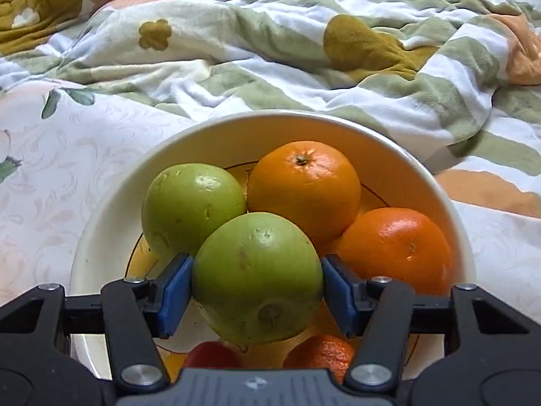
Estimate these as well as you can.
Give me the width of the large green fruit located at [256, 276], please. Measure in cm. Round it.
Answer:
approx. 4 cm
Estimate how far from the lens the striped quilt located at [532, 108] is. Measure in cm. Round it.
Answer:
approx. 52 cm
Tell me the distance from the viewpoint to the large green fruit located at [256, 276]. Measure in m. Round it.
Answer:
approx. 0.12 m
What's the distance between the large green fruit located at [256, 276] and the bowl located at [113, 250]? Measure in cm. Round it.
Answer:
approx. 11 cm
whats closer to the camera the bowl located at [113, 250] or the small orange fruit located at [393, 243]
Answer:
the small orange fruit
